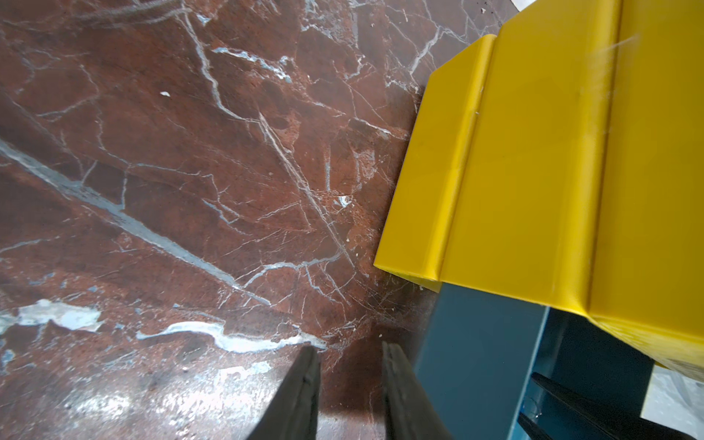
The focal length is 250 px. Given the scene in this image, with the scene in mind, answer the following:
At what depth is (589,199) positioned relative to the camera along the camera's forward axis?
0.11m

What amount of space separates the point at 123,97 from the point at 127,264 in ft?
0.31

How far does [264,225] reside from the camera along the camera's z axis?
0.18 m

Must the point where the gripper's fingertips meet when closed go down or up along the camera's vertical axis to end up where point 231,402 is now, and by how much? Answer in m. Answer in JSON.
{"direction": "down", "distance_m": 0.069}

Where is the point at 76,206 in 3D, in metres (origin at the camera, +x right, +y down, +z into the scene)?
(-0.151, -0.007, 0.136)

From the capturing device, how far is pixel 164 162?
0.16m

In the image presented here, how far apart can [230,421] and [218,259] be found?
0.344ft

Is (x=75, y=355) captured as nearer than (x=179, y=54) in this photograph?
Yes

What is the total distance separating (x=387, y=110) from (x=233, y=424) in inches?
10.78

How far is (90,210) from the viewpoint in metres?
0.14

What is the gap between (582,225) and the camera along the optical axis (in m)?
0.11

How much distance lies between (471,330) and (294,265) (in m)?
0.13

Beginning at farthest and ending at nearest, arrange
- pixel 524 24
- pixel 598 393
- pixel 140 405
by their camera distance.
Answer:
pixel 598 393
pixel 524 24
pixel 140 405

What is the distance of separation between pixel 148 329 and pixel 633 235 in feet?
0.80

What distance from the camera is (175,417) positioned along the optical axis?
6.07 inches

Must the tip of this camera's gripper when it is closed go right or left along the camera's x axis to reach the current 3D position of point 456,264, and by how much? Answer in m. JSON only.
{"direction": "right", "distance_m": 0.066}

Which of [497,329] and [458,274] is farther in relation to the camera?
[458,274]

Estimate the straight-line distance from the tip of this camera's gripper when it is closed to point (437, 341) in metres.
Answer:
0.08

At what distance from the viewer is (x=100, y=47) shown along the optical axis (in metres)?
0.14

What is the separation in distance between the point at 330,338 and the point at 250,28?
236 millimetres

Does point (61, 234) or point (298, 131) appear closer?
point (61, 234)

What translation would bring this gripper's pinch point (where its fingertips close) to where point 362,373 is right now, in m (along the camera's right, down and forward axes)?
(0.011, 0.080, 0.128)

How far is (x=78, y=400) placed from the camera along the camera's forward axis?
0.438ft

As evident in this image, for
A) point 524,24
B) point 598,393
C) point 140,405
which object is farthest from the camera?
point 598,393

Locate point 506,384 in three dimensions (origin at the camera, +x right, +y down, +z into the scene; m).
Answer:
(0.072, 0.072, 0.114)

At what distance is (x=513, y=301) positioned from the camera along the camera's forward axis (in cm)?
12.1

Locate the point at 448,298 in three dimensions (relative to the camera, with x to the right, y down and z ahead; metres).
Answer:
(0.061, 0.046, 0.152)
